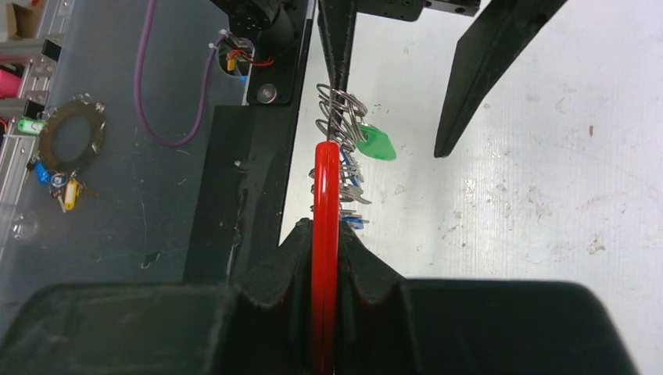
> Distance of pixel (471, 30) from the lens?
18.0 cm from the camera.
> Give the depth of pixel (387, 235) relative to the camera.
Roughly 40.4 cm from the viewpoint.
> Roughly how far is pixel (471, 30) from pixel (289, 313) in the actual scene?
The distance is about 17.8 cm.
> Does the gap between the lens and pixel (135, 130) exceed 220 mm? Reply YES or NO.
YES
